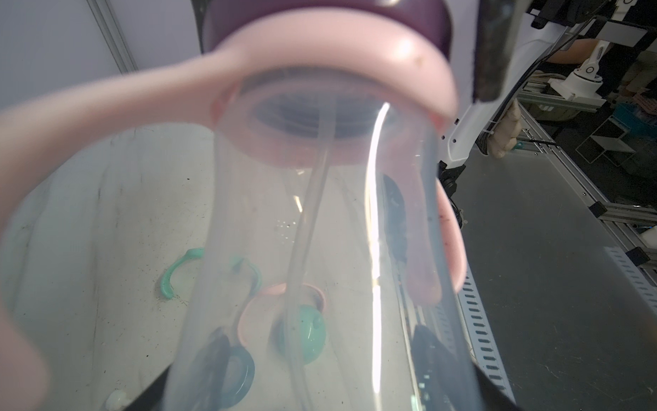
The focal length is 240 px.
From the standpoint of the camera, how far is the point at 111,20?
1.810 ft

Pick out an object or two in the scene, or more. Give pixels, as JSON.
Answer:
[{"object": "thin straw", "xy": [310, 211]}, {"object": "clear baby bottle", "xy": [321, 248]}]

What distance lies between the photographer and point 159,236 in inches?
16.45

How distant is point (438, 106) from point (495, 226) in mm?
597

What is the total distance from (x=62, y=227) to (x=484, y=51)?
1.992ft

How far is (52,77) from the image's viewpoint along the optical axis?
47.4 centimetres

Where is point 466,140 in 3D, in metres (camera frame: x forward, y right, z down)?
(0.365, 0.210, -0.094)

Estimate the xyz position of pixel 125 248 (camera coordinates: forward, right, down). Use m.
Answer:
(0.396, -0.341, 0.067)

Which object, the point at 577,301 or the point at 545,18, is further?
the point at 577,301

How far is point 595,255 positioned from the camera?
533 mm

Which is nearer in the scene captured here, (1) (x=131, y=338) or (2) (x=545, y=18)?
(2) (x=545, y=18)

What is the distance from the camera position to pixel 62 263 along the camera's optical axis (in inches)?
14.52

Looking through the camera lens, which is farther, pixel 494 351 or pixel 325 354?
pixel 494 351

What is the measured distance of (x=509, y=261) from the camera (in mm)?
490

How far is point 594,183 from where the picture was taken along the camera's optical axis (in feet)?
2.29

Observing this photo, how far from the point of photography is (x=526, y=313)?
0.43 m

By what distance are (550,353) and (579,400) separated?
0.180 feet

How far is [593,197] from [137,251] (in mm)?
1072
